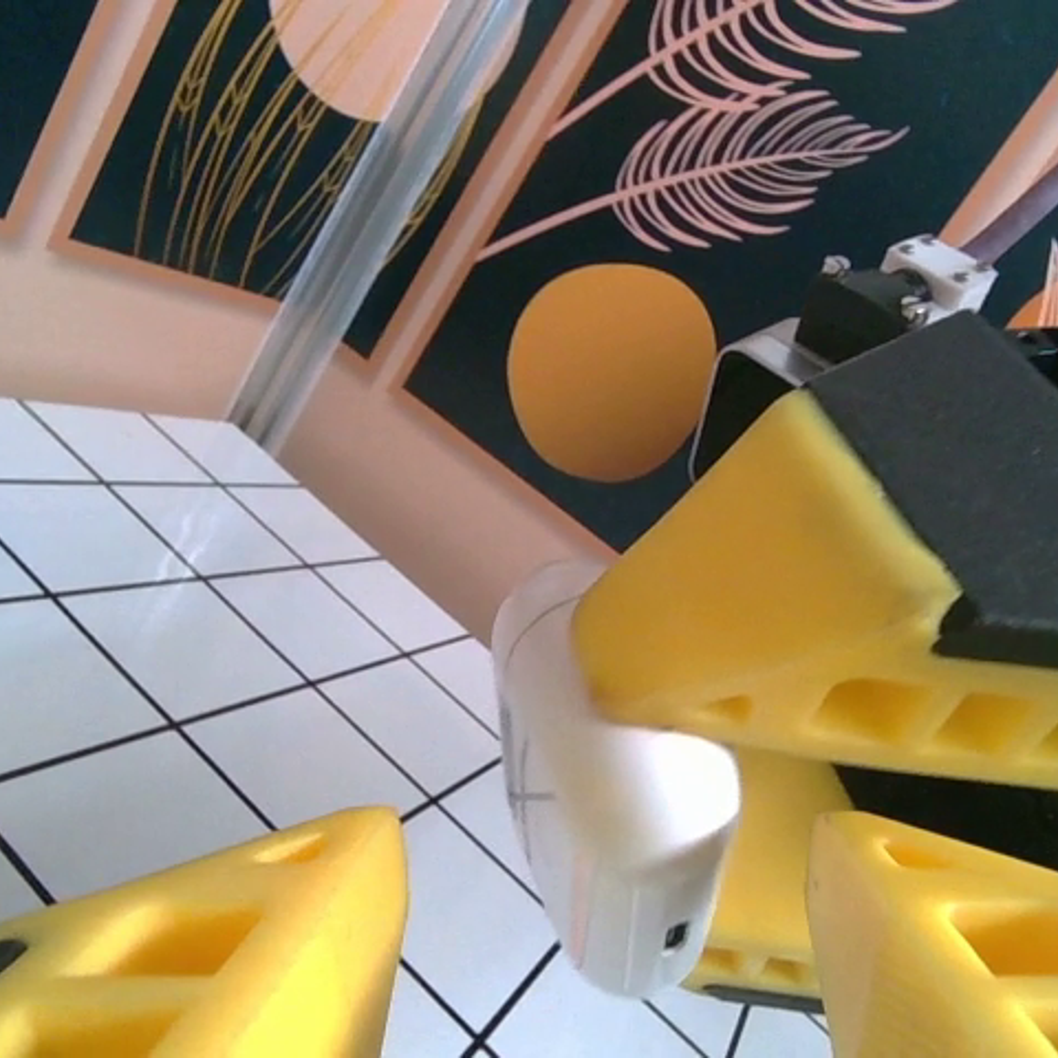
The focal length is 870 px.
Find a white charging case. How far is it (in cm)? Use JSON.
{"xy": [624, 810], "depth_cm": 9.4}
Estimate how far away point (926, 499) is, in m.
0.088
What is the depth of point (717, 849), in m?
0.099
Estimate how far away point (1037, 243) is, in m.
0.597
